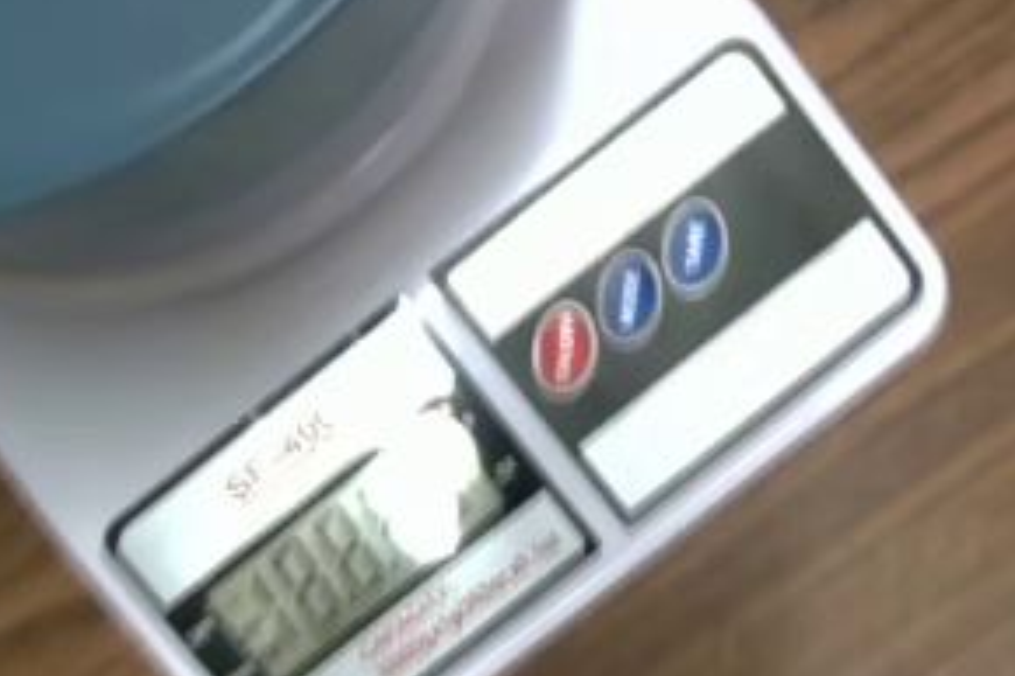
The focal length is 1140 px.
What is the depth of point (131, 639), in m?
0.22
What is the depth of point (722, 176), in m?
0.20
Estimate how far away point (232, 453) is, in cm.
19.5
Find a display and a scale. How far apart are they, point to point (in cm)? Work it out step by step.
Display: at (390, 523), depth ~ 19.7 cm
Scale: at (369, 425), depth ~ 19.5 cm
Gap across the image ~ 1.7 cm
Depth gap = 19.7 - 19.5 = 0.2 cm
Total distance = sqrt(gap across the image**2 + depth gap**2) = sqrt(1.7**2 + 0.2**2) = 1.7 cm
